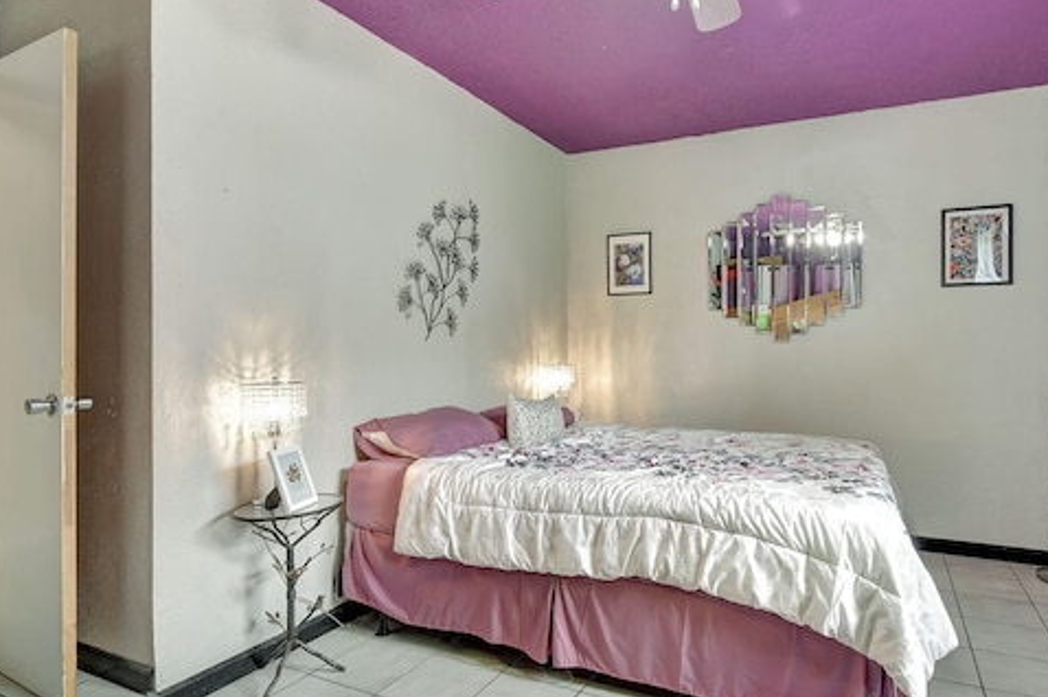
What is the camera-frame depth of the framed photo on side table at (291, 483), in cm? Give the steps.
Edges: (281, 446), (304, 511)
True size across the view: about 25.3 cm
Apparent size = sqrt((304 - 281)^2 + (511 - 446)^2) = 69 px
Focal length: about 630 px
Distance = focal length * true size / apparent size = 630 * 25.3 / 69 = 231.0 cm
